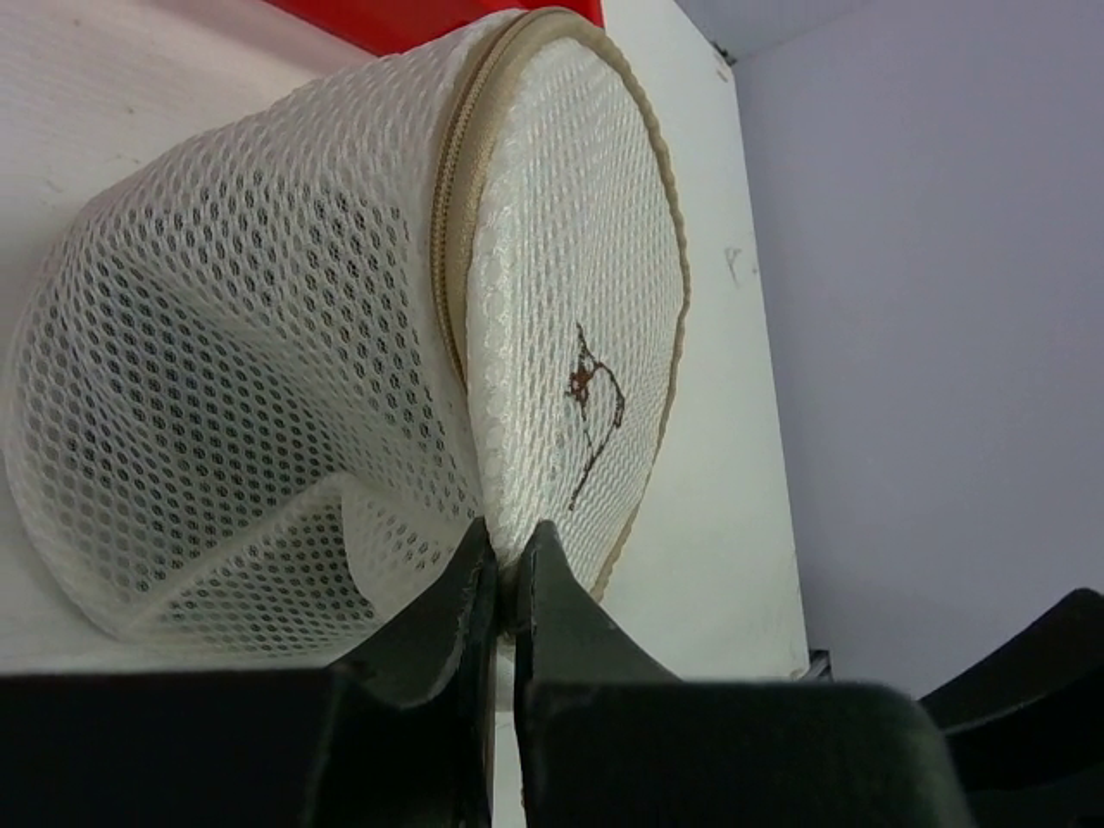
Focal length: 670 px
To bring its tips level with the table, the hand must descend 13.7 cm.
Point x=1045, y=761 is 22.3 cm above the table.
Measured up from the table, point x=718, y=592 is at 0.0 cm.
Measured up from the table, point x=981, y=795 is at 20.9 cm.
